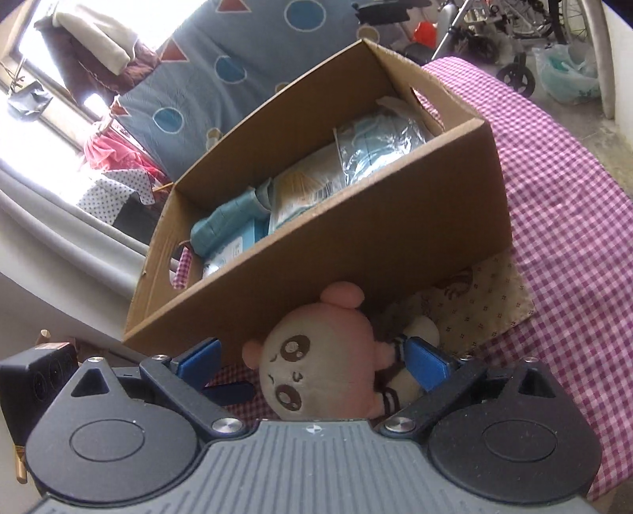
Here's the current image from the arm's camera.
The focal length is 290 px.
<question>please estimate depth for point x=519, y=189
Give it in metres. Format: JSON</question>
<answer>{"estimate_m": 0.205}</answer>
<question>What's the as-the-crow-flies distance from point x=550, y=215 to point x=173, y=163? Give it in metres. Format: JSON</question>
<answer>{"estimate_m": 2.126}</answer>
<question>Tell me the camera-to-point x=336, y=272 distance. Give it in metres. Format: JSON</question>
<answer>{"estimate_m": 0.195}</answer>
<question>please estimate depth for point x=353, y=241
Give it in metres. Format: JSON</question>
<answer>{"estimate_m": 0.174}</answer>
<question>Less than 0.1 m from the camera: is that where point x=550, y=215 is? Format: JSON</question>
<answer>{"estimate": false}</answer>
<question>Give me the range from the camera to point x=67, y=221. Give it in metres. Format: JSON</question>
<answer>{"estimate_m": 0.887}</answer>
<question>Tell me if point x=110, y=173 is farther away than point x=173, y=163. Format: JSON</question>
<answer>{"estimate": false}</answer>
